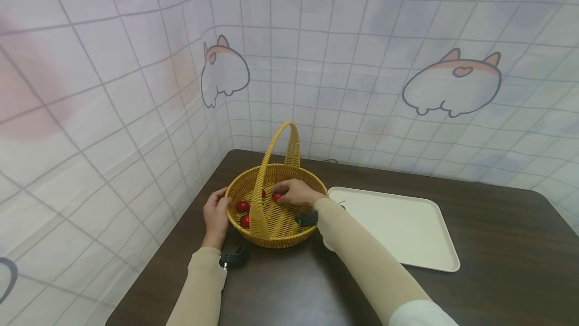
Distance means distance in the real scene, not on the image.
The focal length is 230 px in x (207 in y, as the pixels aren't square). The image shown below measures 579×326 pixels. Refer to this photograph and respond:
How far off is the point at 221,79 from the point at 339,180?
546mm

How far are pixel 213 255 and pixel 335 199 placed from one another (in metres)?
0.351

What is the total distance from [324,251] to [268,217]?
167 millimetres

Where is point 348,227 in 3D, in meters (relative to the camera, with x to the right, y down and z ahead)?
(0.107, 0.131, 0.413)

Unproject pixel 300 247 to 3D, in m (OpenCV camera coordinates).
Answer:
(0.025, 0.226, 0.542)

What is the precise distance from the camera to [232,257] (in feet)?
1.571

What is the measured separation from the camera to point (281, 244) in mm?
513

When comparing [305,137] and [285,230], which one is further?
[305,137]

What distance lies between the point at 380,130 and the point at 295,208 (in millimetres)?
362

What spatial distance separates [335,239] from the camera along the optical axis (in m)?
0.427

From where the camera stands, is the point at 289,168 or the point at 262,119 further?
the point at 262,119

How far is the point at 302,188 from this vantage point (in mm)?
539

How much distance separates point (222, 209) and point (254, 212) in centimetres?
13.6

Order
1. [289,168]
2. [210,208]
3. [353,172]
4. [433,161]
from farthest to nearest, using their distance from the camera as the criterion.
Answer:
1. [353,172]
2. [433,161]
3. [289,168]
4. [210,208]

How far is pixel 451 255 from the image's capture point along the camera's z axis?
510mm

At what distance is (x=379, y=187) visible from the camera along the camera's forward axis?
797mm

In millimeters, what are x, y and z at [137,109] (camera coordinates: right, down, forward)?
(-236, -93, 348)

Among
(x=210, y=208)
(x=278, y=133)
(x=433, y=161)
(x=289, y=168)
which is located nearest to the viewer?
(x=278, y=133)

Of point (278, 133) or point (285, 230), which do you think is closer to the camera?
point (278, 133)

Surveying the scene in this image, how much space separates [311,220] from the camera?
48.0cm

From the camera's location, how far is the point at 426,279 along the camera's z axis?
0.481m

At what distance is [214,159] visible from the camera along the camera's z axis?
718 mm

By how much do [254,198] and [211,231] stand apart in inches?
7.00
